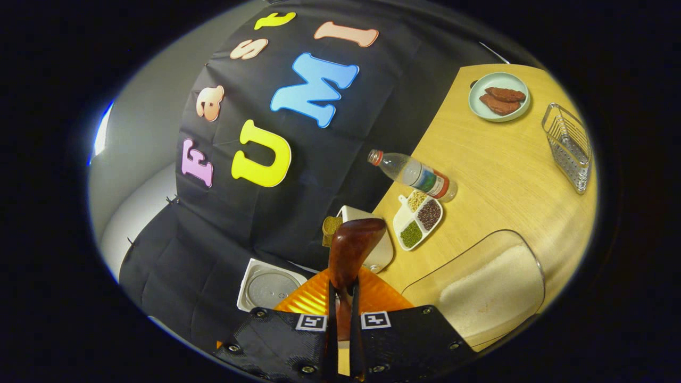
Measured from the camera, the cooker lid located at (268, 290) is 20.5 in away.
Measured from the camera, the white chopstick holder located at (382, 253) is 17.7 in away.
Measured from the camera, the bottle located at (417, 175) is 12.4 in away.
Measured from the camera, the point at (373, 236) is 3.3 in away.
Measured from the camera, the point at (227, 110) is 25.5 in away.
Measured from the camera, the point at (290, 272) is 23.7 in away.
